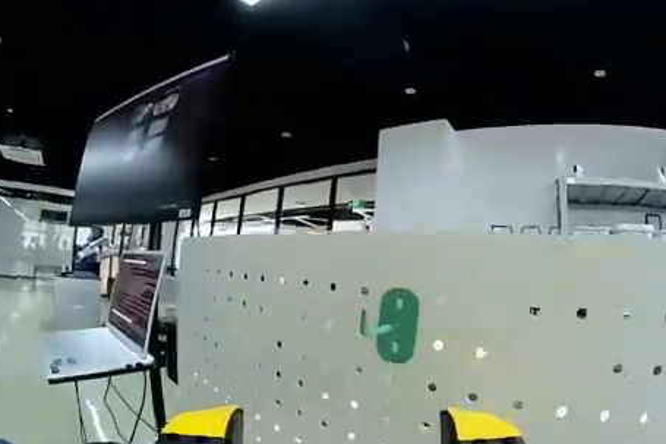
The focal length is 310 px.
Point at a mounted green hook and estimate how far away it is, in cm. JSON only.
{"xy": [395, 326], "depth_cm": 18.1}
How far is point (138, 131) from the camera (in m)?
0.58
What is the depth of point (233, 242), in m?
0.29
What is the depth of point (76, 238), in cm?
380.9
